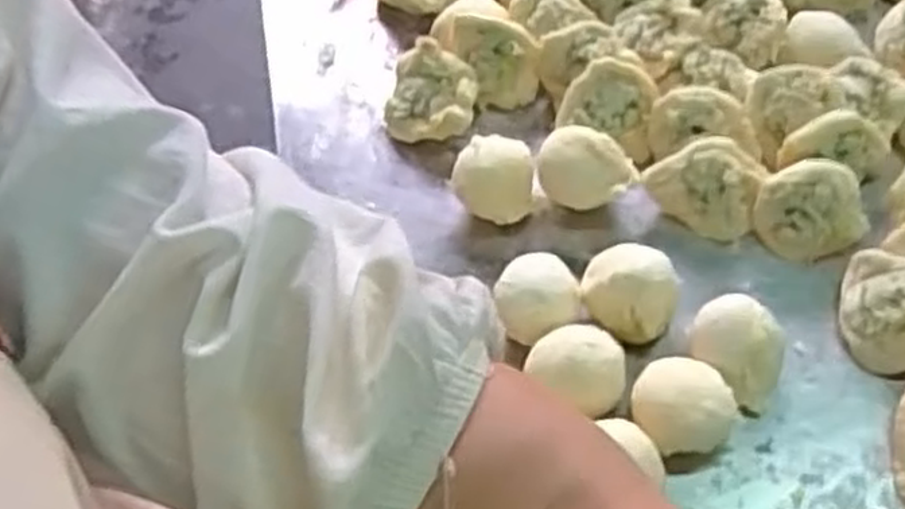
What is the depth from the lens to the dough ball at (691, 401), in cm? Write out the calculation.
Opposite edges: (630, 409), (739, 409)
True size parallel to the image plane ≈ 5.0 cm
Apparent size = 739 - 630 = 109 px
Focal length ≈ 1000 px
Depth = focal length × true size / apparent size = 1000 × 5.0 / 109 = 45.9 cm
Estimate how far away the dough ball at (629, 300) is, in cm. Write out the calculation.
Opposite edges: (629, 243), (629, 346)
True size parallel to the image plane ≈ 5.0 cm
Apparent size = 346 - 243 = 103 px
Depth = focal length × true size / apparent size = 1000 × 5.0 / 103 = 48.5 cm
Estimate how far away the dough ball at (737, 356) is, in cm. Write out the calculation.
Opposite edges: (701, 307), (776, 388)
True size parallel to the image plane ≈ 5.2 cm
Apparent size = √((776 - 701)² + (388 - 307)²) = 110 px
Depth = focal length × true size / apparent size = 1000 × 5.2 / 110 = 47.3 cm
